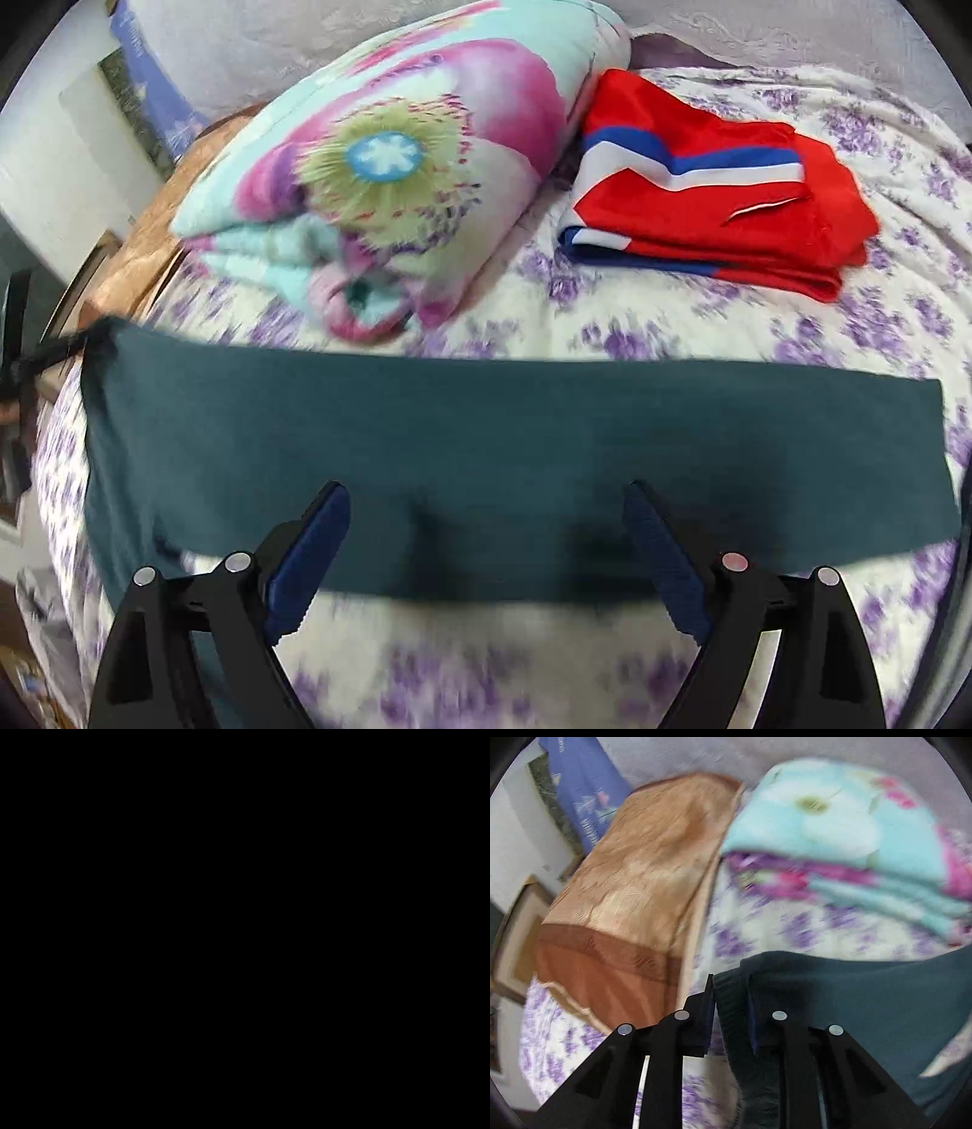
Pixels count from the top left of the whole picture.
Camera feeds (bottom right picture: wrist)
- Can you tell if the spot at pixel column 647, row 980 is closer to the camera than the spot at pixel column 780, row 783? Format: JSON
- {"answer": true}
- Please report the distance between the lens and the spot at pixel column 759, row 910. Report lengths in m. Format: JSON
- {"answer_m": 0.228}
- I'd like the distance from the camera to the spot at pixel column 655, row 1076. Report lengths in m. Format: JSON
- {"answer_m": 0.043}
